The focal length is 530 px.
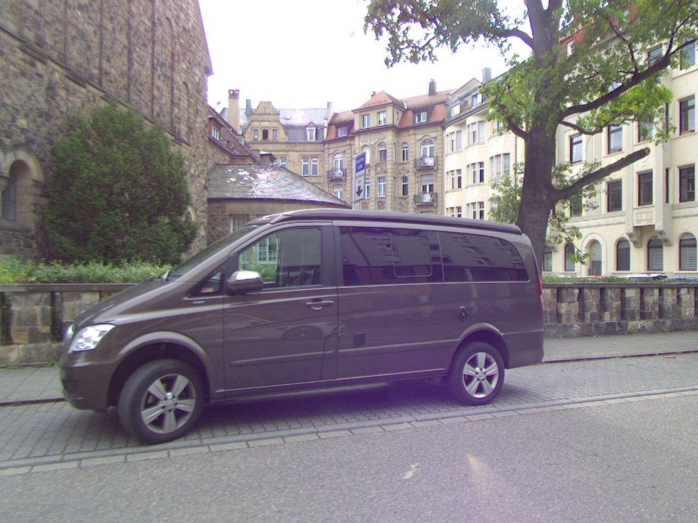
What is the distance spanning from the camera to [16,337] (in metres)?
7.62

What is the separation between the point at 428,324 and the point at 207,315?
2.12 m

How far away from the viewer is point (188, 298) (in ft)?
15.2

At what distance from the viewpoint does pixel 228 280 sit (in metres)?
4.68

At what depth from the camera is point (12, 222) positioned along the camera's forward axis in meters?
13.7

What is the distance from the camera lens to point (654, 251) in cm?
3022

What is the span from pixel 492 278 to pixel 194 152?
71.3ft

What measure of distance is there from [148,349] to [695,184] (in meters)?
31.0

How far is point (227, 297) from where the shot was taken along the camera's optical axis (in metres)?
4.69

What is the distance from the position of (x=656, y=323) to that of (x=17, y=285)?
1238 centimetres

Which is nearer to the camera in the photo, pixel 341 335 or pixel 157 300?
pixel 157 300

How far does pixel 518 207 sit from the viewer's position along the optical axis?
1625cm

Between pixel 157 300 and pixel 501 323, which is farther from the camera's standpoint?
pixel 501 323

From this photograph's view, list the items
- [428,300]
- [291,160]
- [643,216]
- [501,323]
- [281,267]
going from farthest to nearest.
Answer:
[291,160] > [643,216] > [281,267] > [501,323] > [428,300]

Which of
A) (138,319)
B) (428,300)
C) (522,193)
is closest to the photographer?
(138,319)

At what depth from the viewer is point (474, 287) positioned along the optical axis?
5.61 m

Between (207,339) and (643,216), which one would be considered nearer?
(207,339)

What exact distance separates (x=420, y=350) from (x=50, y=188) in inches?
511

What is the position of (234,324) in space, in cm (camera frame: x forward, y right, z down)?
(469, -98, 53)

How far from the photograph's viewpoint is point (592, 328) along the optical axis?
11.2 metres

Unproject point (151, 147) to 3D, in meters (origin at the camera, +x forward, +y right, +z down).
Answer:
(14.63, -5.25, -2.93)

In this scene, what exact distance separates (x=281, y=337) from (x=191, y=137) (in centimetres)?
2159

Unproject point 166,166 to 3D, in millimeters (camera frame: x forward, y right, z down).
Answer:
(15168, -5023, -2543)
